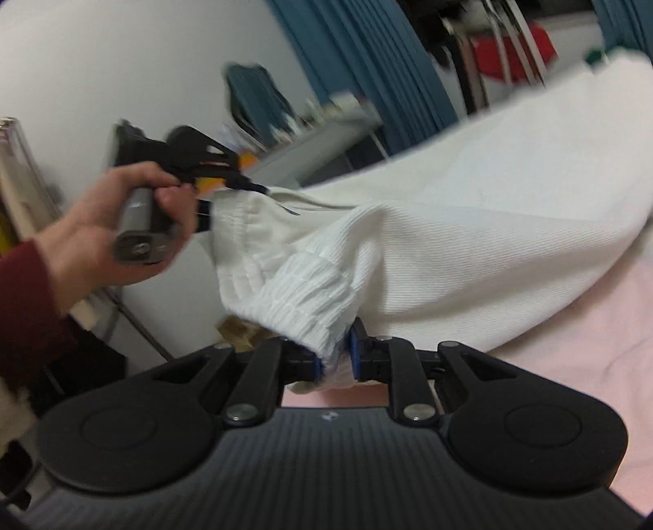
Query: Less than 0.75 metres between the lens and point (195, 270)? (yes/no)
Result: no
Query: Need depth of point (253, 62) from the camera. In meters, please.
Result: 1.62 metres
Query: how far is point (281, 112) from point (195, 270) in real life
In meters, please.
Result: 1.08 metres
Query: How far into the scene is point (272, 10), counting from the camera? In meters, please.
Result: 1.61 metres
Query: Depth estimate for point (281, 112), please. In meters, please.
Result: 1.74 metres
Query: Which is nearer to us in this shot, point (103, 187) or point (463, 111)?
Result: point (103, 187)
Query: In this picture, how far from the camera is point (209, 93)? In meters, please.
Result: 1.44 metres
